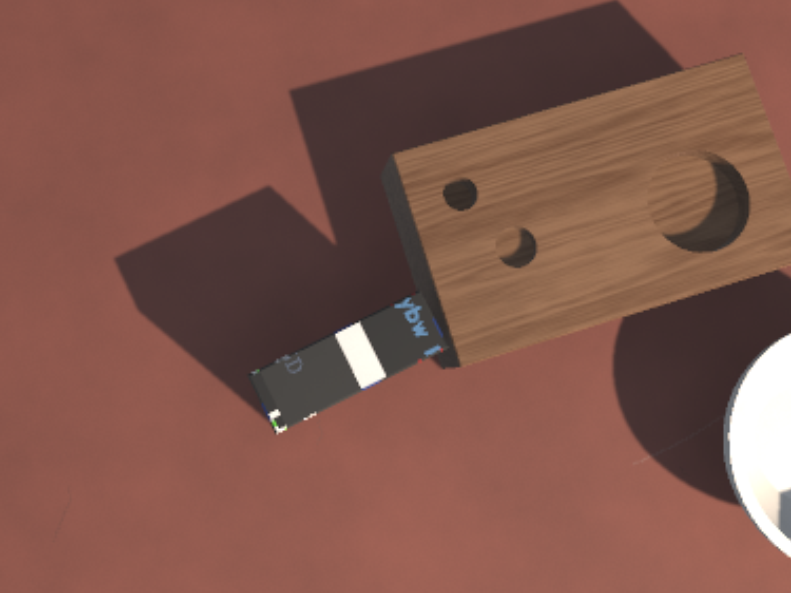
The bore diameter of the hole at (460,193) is 0.5 in.
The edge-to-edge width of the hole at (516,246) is 0.6 in.
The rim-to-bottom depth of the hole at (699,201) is 0.4 in.
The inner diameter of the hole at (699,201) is 1.6 in.
